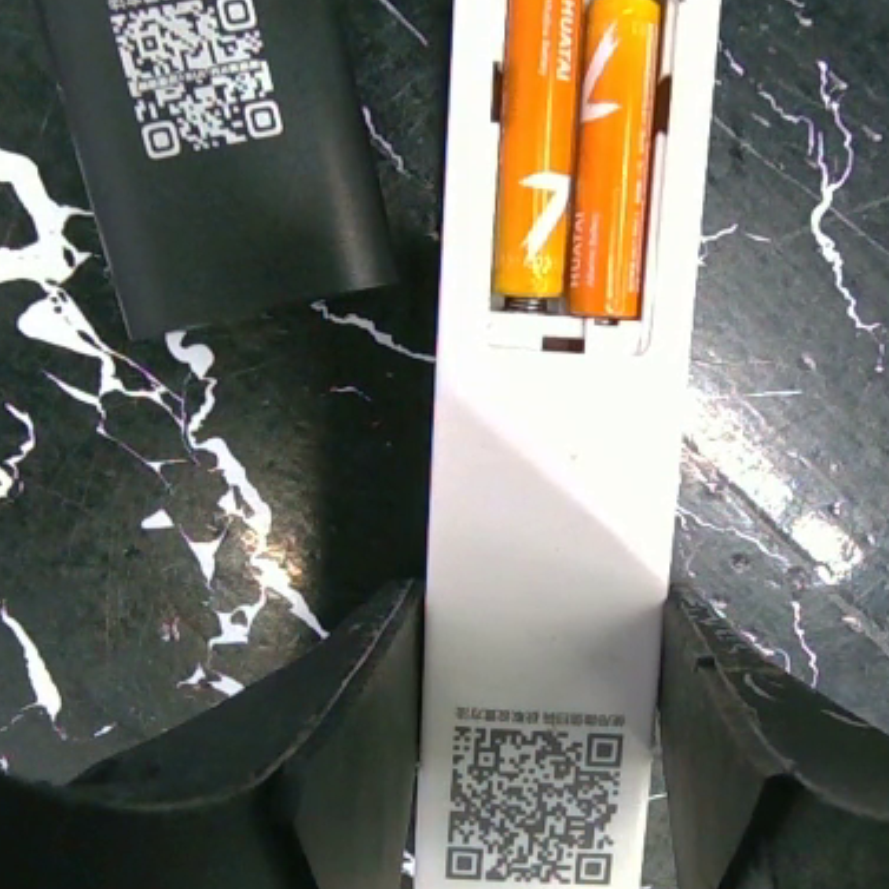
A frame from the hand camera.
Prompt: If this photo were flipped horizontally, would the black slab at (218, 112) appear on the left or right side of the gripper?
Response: right

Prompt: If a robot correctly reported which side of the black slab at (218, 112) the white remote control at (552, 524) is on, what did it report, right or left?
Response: right

